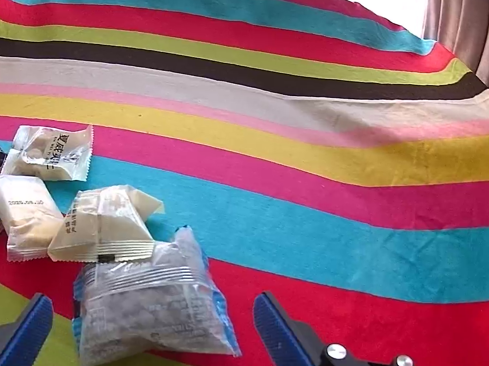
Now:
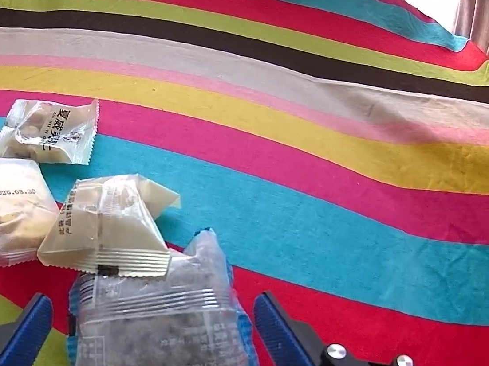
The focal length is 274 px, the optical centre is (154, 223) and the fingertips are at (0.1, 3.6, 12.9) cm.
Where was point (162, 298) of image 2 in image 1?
[149, 274]
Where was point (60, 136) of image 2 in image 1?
[61, 157]
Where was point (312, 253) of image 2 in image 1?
[281, 246]
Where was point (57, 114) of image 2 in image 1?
[57, 139]
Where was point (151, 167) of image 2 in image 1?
[139, 182]
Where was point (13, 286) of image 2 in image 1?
[24, 281]
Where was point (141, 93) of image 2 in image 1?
[129, 118]
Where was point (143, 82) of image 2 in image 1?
[131, 108]
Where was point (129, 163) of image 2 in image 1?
[120, 179]
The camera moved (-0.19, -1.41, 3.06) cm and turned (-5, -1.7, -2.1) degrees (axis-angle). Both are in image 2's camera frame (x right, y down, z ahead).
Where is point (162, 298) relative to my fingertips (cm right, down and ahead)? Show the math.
In image 1: (149, 274)
Lens distortion: small
With the camera's turn undone = (149, 274) rotated by (5, 1.7, 2.1) degrees = (156, 250)
Parallax in y = 250 - 298 = -48 px
Pixels from centre = 250 - 223 = 27 px
Depth = (focal length * move down - pixels from centre * move ahead) / parallax = (274 * (-1.41) - 27 * 3.06) / (-48) = (-386.34 - 82.62) / (-48) = -468.96 / (-48) = 9.8 cm
Right of the camera = (x - centre x) * depth / focal length = (162 - 154) * 9.8 / 274 = 0.3 cm
Down from the camera = (y - centre y) * depth / focal length = (298 - 223) * 9.8 / 274 = 2.7 cm
From the fingertips = (right, down, depth) - fingertips = (0.3, 2.7, 9.8) - (0.1, 3.6, 12.9) = (0.2, -0.9, -3.1) cm
Would the fingertips close on that exact spot? maybe
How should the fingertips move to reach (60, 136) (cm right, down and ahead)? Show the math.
In image 1: (61, 157)
Lens distortion: large, but it mostly cancels out here
With the camera's turn undone = (61, 157) rotated by (5, 1.7, 2.1) degrees = (71, 129)
Parallax in x = 71 - 60 = 11 px
Pixels from centre = 71 - 154 = -83 px
Depth = (focal length * move right - pixels from centre * move ahead) / parallax = (274 * (-0.19) - (-83) * 3.06) / 11 = (-52.06 - (-253.98)) / 11 = 201.92 / 11 = 18.4 cm
Right of the camera ≈ -6.8 cm
Down from the camera ≈ -6.3 cm
From the fingertips = (right, down, depth) - fingertips = (-6.8, -6.3, 18.4) - (0.1, 3.6, 12.9) = (-6.9, -9.9, 5.5) cm
Would the fingertips close on that exact spot? no
